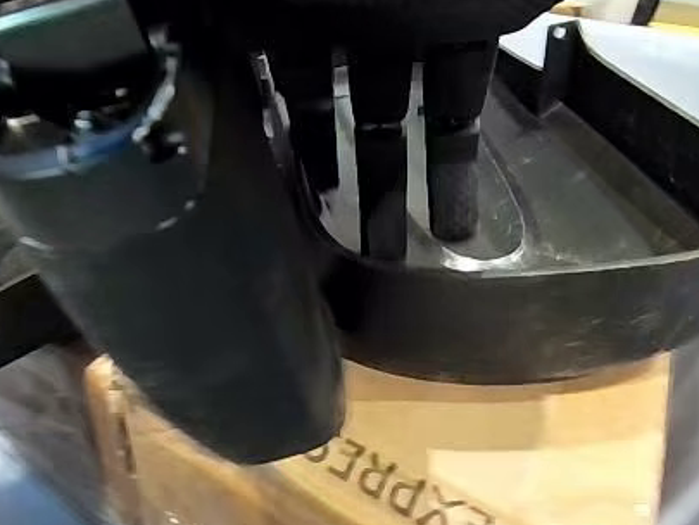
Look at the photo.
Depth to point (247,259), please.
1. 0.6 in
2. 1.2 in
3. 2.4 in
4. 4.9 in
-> 3
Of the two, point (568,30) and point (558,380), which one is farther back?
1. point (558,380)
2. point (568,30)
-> 2
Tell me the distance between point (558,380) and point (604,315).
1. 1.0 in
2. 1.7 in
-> 1
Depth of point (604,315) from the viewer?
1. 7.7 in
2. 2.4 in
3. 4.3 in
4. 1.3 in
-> 3
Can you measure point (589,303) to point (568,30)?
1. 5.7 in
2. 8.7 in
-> 1
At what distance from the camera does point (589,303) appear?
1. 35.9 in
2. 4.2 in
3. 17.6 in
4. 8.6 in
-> 2
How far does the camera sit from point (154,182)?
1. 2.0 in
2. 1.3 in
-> 1
